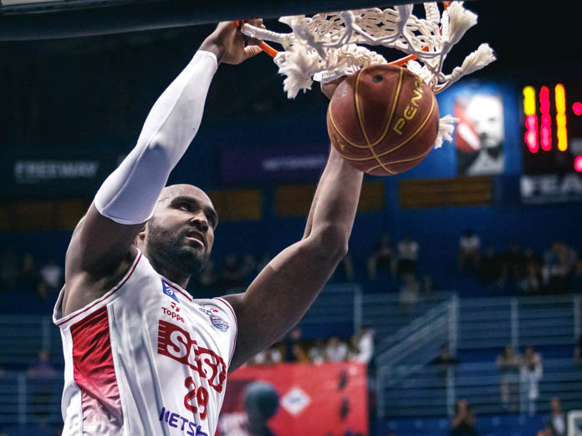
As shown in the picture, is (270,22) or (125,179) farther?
(270,22)

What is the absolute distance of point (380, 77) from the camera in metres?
3.50

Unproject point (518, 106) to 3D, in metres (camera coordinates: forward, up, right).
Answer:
(12.34, 1.32, 2.69)

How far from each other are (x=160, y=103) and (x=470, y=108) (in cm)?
1562

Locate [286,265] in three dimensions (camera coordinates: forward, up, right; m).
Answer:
(3.57, -0.16, -0.02)

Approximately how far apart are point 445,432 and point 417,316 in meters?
2.74

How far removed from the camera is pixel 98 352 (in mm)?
3007

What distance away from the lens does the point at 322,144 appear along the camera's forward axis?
21.4 m

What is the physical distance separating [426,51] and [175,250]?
1.15m

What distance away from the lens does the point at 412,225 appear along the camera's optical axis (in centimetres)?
2139

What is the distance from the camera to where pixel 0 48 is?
21.5 meters

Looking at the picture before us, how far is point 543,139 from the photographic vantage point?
39.1ft

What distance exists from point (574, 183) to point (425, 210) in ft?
12.3

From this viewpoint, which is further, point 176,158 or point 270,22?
point 270,22

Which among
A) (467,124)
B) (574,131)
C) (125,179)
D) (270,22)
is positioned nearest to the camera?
(125,179)

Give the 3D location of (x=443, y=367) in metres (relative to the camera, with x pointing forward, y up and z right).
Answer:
(16.47, -2.36, 2.41)

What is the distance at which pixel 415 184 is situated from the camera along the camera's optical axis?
21562 millimetres

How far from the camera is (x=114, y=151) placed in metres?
21.3

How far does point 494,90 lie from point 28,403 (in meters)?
9.49

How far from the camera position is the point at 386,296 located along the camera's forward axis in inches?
748

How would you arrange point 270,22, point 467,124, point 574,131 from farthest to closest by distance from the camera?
1. point 467,124
2. point 574,131
3. point 270,22

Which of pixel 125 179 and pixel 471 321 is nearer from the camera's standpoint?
pixel 125 179

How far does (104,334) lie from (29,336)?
53.8 feet
